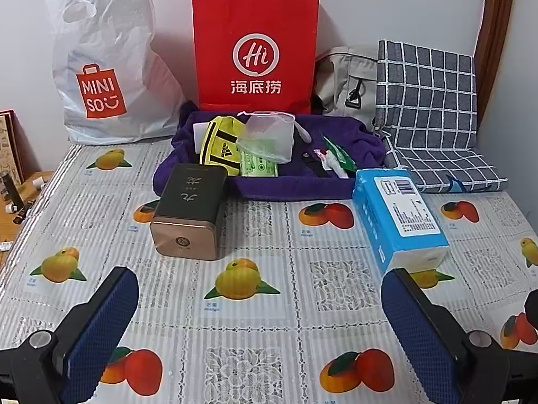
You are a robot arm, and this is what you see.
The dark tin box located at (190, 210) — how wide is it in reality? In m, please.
0.081 meters

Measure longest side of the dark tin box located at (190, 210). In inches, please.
5.1 inches

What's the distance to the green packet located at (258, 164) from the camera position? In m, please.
0.503 meters

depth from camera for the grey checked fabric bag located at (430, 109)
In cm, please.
59.2 centimeters

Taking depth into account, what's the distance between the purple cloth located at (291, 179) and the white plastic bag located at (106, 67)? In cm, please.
35.6 centimeters

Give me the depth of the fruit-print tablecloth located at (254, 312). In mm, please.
352 millimeters

